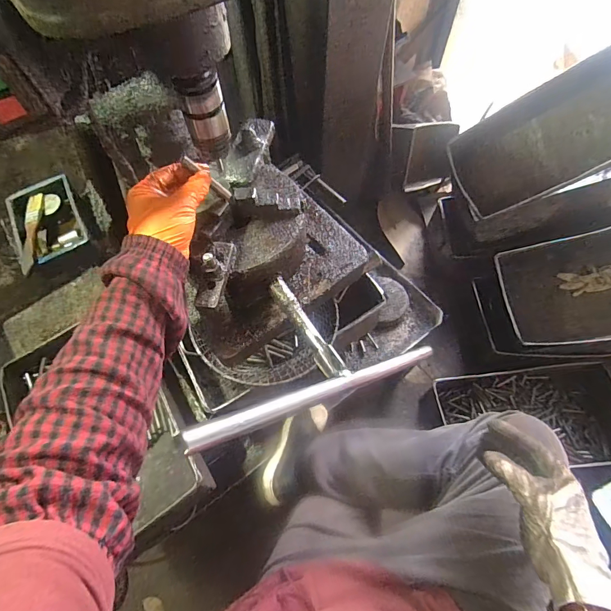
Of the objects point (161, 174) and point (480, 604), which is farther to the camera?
point (480, 604)

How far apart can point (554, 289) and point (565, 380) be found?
0.341m

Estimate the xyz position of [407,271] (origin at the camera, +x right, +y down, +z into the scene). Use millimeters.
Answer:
(475, -164, 1811)

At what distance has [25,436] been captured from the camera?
0.913ft

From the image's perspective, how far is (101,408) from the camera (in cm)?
30.7

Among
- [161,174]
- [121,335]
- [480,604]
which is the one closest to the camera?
[121,335]

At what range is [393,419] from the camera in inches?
55.70

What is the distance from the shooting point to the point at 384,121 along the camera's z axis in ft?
4.490

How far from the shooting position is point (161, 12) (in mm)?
216

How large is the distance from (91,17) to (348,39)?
956 mm

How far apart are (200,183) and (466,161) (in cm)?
148.3

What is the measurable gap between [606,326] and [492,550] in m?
1.284

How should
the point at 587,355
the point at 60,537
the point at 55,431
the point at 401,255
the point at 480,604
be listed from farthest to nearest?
the point at 401,255, the point at 587,355, the point at 480,604, the point at 55,431, the point at 60,537

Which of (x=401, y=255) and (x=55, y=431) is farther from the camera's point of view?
(x=401, y=255)

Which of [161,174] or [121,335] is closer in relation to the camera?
[121,335]

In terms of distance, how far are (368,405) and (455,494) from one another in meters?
0.822

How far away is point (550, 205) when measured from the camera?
65.11 inches

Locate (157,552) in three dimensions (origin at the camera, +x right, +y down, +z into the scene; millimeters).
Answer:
(-484, 801, 1227)

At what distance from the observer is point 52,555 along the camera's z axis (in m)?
0.221

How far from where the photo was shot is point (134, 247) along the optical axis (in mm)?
373

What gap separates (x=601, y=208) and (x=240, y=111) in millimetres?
1433

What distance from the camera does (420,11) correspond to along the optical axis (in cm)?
184.0

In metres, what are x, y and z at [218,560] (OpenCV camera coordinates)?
(-0.275, 0.798, 1.197)
